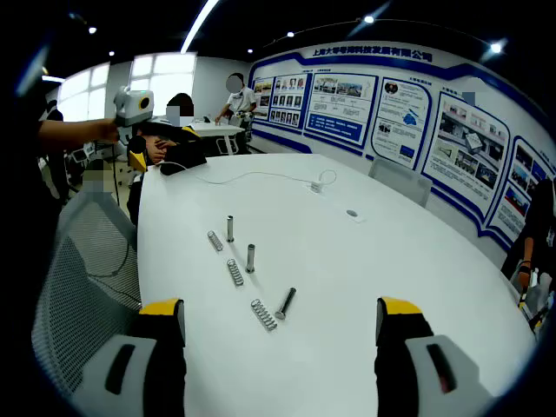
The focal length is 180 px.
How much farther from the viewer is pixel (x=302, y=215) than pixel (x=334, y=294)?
roughly 21.3 centimeters

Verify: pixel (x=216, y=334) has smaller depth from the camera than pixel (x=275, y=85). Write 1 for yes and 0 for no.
1

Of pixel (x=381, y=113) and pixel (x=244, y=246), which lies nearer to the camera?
pixel (x=244, y=246)

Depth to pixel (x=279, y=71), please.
roughly 294.0 centimeters

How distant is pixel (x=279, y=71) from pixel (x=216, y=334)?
roughly 416.3 centimeters

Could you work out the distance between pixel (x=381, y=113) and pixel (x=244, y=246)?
roughly 231.9 centimeters

